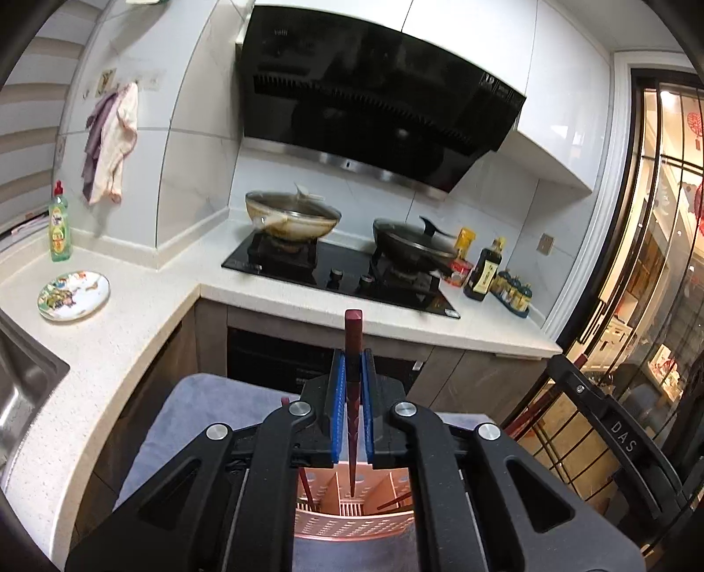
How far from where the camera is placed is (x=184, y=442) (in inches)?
11.87

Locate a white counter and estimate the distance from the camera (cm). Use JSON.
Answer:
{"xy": [145, 316], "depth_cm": 41.4}

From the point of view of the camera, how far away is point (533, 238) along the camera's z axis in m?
1.136

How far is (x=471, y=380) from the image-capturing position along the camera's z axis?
84.9 centimetres

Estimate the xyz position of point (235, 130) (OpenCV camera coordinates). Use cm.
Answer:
(-44.6, -58.7, 83.4)

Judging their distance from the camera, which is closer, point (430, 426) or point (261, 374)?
point (430, 426)

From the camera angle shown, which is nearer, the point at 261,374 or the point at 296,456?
the point at 296,456

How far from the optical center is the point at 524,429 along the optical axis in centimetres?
94.1

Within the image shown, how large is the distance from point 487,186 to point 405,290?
0.716m

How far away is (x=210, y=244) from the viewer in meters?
0.789

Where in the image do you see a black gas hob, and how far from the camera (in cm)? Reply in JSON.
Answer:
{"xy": [338, 273], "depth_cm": 77.8}

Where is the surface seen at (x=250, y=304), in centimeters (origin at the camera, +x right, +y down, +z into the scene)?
(-24.9, 4.6, 62.3)

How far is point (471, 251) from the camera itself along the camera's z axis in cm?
126.1

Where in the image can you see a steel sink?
(27, 382)

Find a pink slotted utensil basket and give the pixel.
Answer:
[352, 521]

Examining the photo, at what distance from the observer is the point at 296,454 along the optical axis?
0.206 feet

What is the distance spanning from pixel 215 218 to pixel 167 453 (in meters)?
0.856

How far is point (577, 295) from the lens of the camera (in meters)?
0.825

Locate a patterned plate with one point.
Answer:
(73, 293)

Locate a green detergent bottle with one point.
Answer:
(60, 229)

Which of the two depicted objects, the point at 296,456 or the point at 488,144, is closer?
the point at 296,456

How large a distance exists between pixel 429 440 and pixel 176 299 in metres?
0.593

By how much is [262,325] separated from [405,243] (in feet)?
1.579
